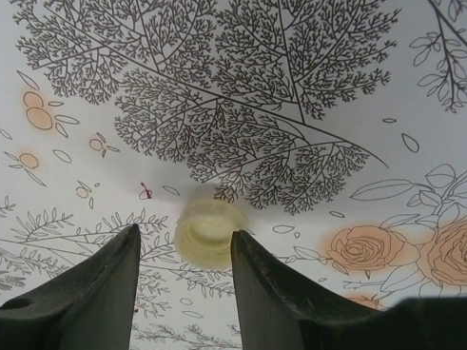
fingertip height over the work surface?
around 1.5cm
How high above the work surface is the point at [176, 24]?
around 0.0cm
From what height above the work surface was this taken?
around 11.9cm
